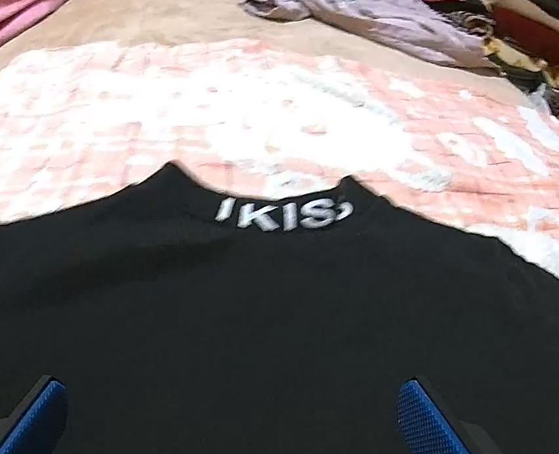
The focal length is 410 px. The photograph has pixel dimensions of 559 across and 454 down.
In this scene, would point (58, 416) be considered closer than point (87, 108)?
Yes

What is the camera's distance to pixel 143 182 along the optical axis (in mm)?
251

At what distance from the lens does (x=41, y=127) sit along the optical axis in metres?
0.339

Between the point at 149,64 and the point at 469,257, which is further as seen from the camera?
the point at 149,64

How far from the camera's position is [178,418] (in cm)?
15.8

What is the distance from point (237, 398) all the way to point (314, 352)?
1.85 inches

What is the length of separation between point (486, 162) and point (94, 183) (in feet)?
1.344

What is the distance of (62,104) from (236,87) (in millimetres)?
191

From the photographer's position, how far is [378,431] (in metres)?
0.171

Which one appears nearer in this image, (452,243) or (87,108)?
(452,243)

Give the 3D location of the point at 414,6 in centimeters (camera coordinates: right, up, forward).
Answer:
(43.7, 69.6, 109.0)

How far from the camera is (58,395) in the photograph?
0.313ft

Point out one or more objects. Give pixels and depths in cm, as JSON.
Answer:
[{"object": "peach blanket", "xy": [166, 116], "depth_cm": 36.8}, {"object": "black sweater", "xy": [231, 379], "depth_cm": 17.8}]

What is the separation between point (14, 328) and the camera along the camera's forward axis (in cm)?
16.7

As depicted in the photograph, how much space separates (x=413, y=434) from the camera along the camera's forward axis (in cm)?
10.1

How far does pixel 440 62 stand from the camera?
2.403ft

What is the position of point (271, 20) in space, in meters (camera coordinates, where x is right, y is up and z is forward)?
(-0.005, 0.409, 0.730)

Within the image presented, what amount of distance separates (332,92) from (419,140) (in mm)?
119
